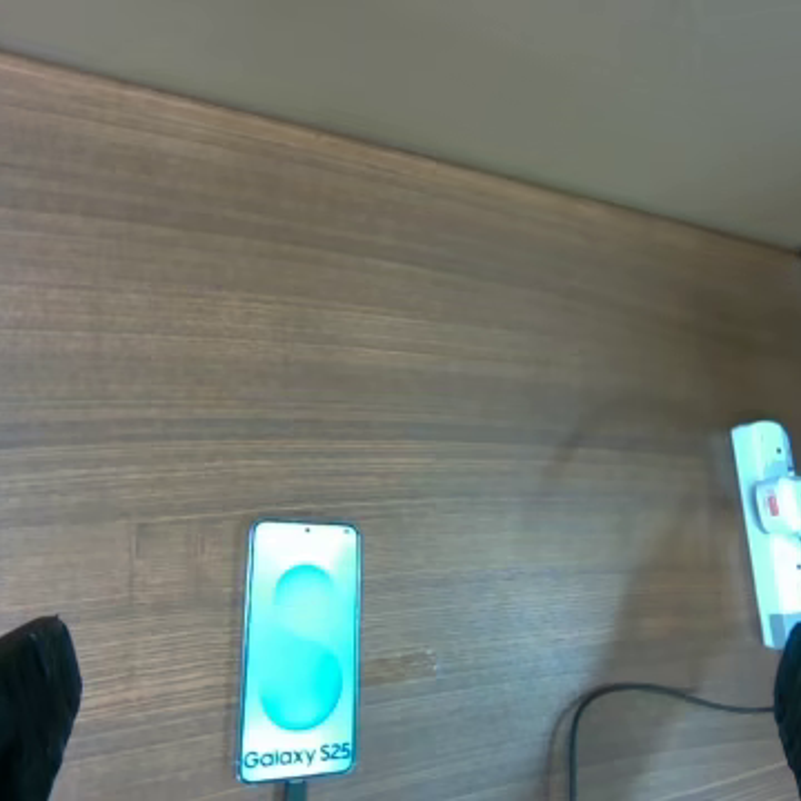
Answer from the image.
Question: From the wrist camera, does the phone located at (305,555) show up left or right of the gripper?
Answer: Left.

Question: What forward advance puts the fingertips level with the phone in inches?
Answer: Approximately 11.3 inches.

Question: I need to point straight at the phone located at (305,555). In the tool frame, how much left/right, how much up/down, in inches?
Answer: 3.2 inches left; 8.2 inches down.

